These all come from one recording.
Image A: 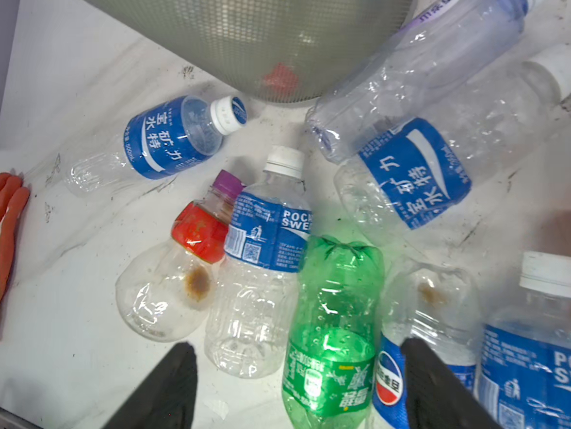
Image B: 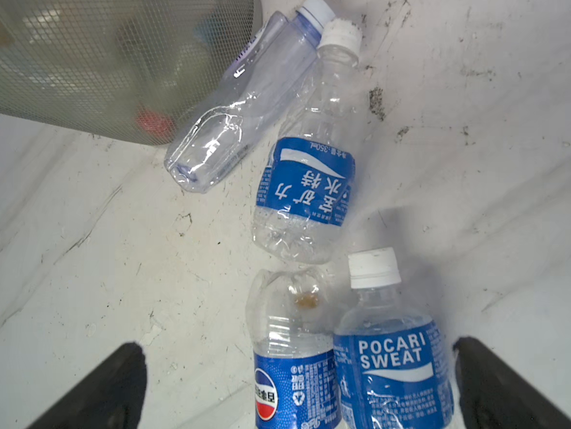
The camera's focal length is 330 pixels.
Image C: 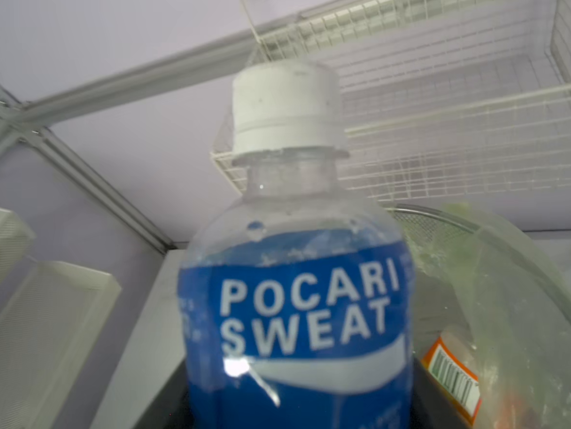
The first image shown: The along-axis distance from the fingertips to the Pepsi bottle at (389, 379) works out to 6 cm.
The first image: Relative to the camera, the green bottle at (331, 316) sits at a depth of 21 cm.
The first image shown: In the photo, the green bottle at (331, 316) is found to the right of the gripper.
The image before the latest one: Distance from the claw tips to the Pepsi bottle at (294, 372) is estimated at 12 cm.
